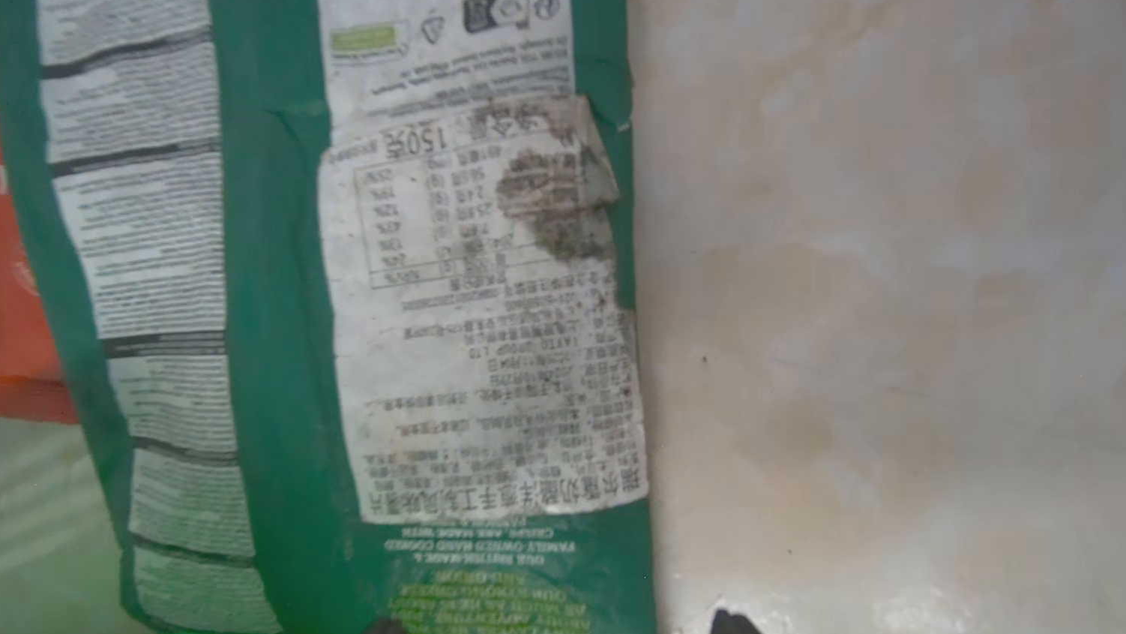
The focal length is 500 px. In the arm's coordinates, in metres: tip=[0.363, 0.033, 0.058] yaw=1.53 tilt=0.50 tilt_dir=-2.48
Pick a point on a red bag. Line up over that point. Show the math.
Red bag: at (13, 386)
Going straight down, the gripper lands at: (604, 551)
Gap right in the picture ≈ -0.217 m
Gap up in the picture ≈ 0.026 m
Picture right, in the arm's axes = (cos(yaw), sin(yaw)) = (cos(1.53), sin(1.53)) = (0.041, 0.999)
Picture up, in the arm's axes = (-sin(yaw), cos(yaw)) = (-0.999, 0.041)
Move = gap right × picture right + gap up × picture up = -0.217 × (0.041, 0.999) + 0.026 × (-0.999, 0.041) = (-0.035, -0.216) m
New position = tip + move = (0.363, 0.033) + (-0.035, -0.216) = (0.328, -0.183) m
Distance to move = √((-0.035)² + (-0.216)²) = 0.219 m
Lined up already (within 0.02 m)? 0.219 ≥ 0.02, so no
